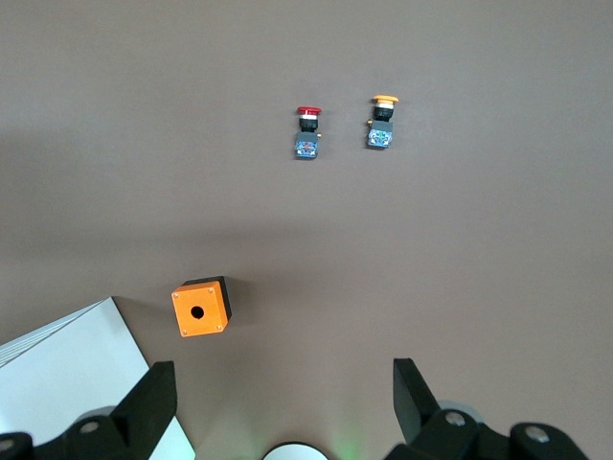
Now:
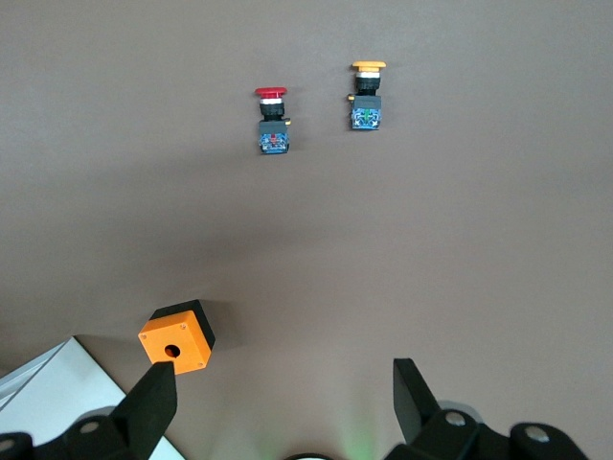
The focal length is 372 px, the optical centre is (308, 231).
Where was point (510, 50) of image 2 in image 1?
[493, 101]
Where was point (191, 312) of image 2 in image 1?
[217, 282]
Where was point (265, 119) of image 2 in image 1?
[302, 130]
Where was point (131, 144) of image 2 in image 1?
[195, 139]
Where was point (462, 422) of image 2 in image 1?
on the gripper
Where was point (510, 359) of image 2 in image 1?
[490, 368]
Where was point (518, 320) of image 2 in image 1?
[498, 330]
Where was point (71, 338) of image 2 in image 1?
[108, 298]
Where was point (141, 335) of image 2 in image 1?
[173, 295]
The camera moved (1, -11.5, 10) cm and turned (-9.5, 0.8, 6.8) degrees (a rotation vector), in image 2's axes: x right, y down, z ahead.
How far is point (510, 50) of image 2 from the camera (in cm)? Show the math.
Same point in image 1: (493, 101)
Lens distortion: small
Corrected for the turn = (493, 101) rotated by (9.5, -0.8, -6.8) degrees = (480, 5)
Shift in y = 5 − 50 = -45 px
Pixels from centre = 5 − 231 = -226 px
Depth = (focal length × move down − pixels from centre × move ahead) ÷ shift = (372 × (-11.5) − (-226) × 10) ÷ (-45) = (-4278 − (-2260)) ÷ (-45) = -2018 ÷ (-45) = 44.8 cm
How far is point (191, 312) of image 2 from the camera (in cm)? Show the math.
Same point in image 1: (217, 282)
Lens distortion: small
Corrected for the turn = (217, 282) rotated by (9.5, -0.8, -6.8) degrees = (216, 231)
Shift in y = 231 − 312 = -81 px
Pixels from centre = 231 − 231 = 0 px
Depth = (focal length × move down − pixels from centre × move ahead) ÷ shift = (372 × (-11.5) − 0 × 10) ÷ (-81) = (-4278 − 0) ÷ (-81) = -4278 ÷ (-81) = 52.8 cm
